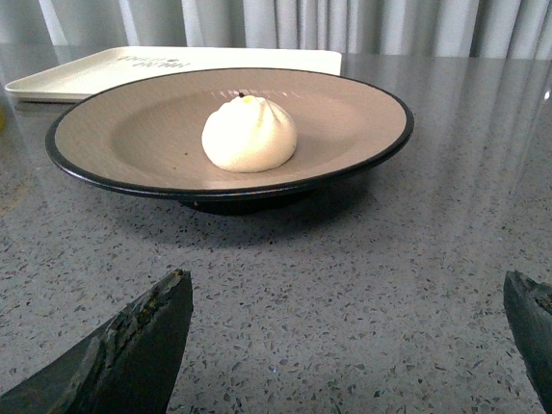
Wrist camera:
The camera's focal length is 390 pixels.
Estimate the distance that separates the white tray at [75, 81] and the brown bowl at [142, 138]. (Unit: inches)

13 in

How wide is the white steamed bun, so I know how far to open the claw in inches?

2 in

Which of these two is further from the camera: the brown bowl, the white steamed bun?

The brown bowl

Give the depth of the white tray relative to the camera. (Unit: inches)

20 in

